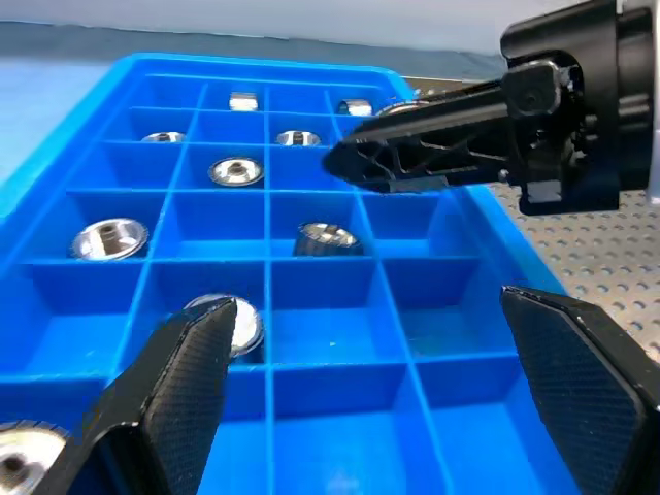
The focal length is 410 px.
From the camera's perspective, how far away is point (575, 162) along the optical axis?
0.421ft

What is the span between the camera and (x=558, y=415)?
0.080 meters

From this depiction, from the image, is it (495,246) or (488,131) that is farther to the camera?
(495,246)

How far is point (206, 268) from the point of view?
177mm

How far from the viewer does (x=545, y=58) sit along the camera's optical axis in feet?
0.396

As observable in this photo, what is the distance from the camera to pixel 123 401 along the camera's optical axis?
6.2 cm

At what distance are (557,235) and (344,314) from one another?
0.578 ft

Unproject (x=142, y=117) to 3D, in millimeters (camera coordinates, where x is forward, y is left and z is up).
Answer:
(284, 134, 96)

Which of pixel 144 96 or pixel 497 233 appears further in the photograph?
pixel 144 96

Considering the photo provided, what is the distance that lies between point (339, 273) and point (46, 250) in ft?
0.429

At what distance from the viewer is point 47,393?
128 mm

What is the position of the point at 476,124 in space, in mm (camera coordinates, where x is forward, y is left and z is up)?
(132, -47, 42)

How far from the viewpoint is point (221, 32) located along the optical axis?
60.5 cm

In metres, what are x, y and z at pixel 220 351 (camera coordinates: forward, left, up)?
(0.093, 0.026, -0.022)

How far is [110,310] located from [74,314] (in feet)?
0.052

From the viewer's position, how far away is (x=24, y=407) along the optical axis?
130mm

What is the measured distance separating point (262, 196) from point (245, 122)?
0.352ft

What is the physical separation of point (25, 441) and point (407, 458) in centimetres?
12.6

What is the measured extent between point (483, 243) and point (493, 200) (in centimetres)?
2.8

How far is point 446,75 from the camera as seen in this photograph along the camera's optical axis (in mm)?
576

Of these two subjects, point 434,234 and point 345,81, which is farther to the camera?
point 345,81

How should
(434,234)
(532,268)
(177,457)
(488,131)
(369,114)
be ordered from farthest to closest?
(369,114) > (434,234) > (532,268) > (488,131) > (177,457)

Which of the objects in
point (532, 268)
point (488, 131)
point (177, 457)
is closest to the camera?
point (177, 457)
